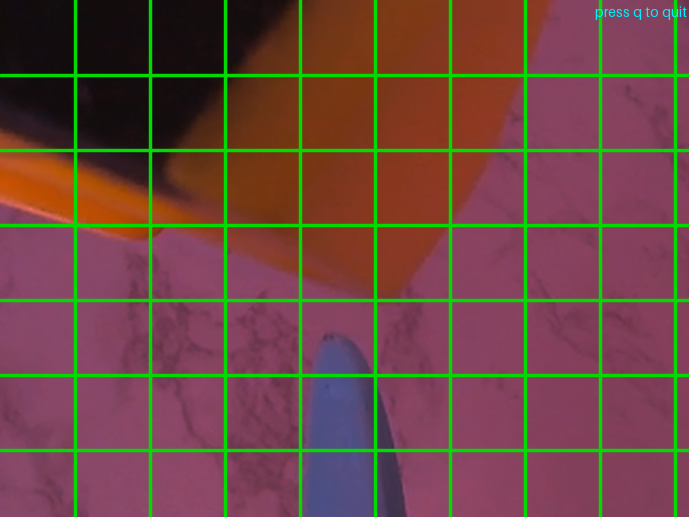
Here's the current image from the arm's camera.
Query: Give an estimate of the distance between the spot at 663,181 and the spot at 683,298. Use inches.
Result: 2.8
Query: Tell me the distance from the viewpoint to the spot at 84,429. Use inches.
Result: 11.4
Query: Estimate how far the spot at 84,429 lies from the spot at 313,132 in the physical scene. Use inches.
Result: 10.8
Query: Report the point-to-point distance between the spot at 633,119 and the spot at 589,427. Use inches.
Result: 7.4
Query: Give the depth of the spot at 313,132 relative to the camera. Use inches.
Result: 1.4
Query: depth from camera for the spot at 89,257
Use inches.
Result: 13.4
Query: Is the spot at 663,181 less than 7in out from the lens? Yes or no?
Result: No
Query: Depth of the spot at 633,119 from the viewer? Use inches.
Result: 16.6
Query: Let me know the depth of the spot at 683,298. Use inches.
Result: 13.6
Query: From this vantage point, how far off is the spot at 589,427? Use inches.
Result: 11.8
